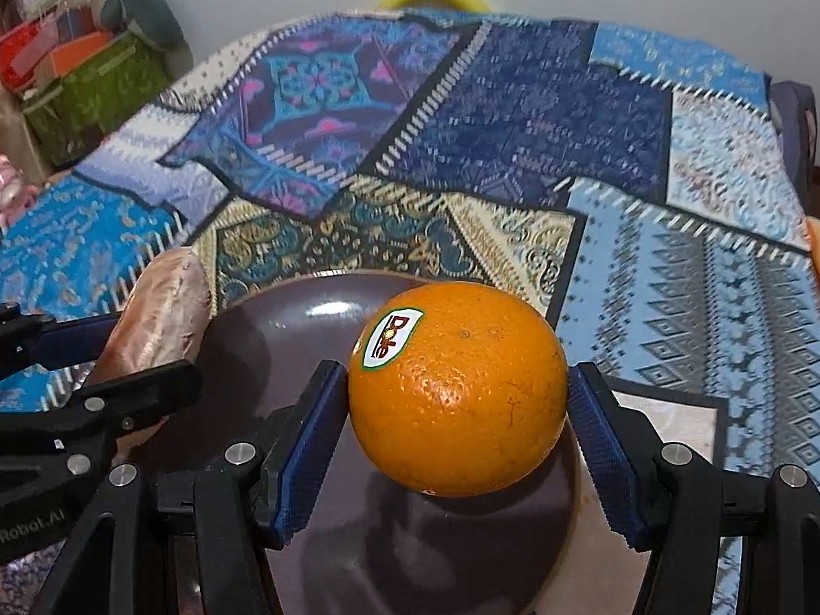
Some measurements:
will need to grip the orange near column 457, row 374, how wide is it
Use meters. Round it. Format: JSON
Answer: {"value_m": 0.06}
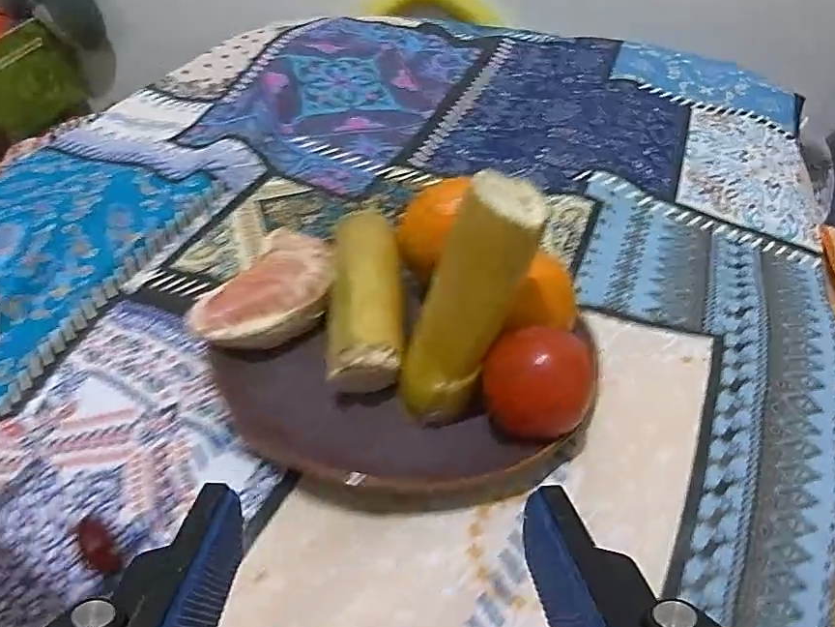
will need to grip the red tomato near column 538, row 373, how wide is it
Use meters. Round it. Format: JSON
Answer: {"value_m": 0.05}
